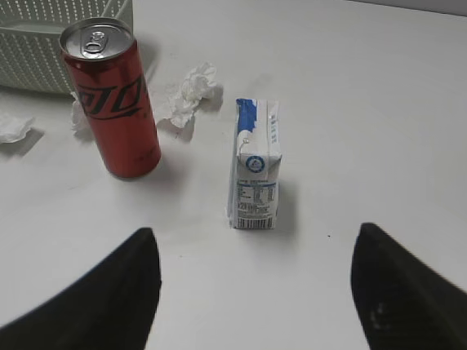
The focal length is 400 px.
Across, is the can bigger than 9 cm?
no
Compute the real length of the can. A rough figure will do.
14 cm
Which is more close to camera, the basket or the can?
the can
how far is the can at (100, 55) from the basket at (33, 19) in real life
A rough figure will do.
33 cm
